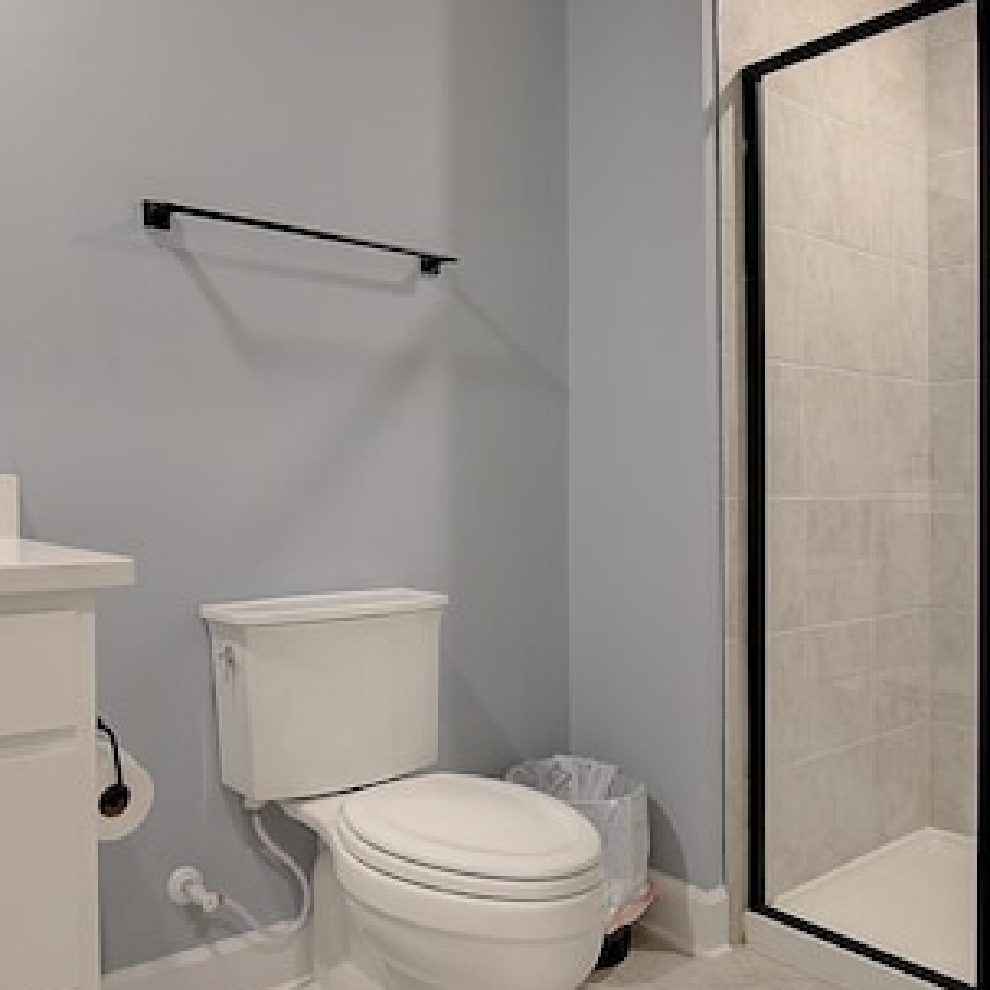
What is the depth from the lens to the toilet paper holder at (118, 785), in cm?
155.6
